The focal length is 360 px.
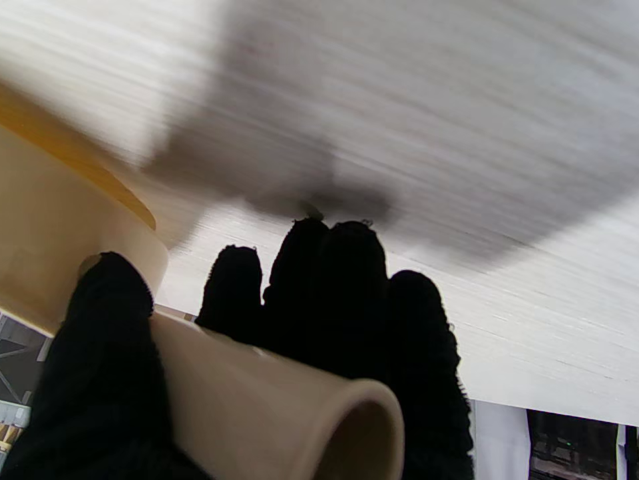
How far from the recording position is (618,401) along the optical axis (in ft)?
0.984

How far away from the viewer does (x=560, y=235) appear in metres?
0.100

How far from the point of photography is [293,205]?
0.123m

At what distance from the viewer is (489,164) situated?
0.267 ft

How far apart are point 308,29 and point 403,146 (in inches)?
1.28

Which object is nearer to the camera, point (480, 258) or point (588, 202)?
point (588, 202)

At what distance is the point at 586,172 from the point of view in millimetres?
77

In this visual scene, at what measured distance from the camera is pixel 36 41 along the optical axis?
0.077 meters

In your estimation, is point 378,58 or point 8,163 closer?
point 378,58

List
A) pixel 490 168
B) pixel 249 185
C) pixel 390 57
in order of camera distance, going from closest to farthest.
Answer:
pixel 390 57 < pixel 490 168 < pixel 249 185

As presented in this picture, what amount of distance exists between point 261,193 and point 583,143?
0.083 m

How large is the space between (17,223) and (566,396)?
43.5cm

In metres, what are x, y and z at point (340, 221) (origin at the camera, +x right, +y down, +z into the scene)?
(0.007, -0.006, 0.124)

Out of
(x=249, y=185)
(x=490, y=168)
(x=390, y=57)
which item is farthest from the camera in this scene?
(x=249, y=185)

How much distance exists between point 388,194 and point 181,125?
59 mm

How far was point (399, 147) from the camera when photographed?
83mm

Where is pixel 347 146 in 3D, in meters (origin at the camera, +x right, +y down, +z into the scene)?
(0.006, -0.022, 0.087)

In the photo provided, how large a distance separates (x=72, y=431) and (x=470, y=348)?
0.845ft

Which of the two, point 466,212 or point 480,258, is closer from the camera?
point 466,212

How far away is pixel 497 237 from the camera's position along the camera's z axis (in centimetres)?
11.0

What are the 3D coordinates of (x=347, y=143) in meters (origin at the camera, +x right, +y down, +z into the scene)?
(0.006, -0.022, 0.086)

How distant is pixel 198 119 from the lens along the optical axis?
0.090 meters

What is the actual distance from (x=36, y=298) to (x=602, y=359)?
0.251 meters
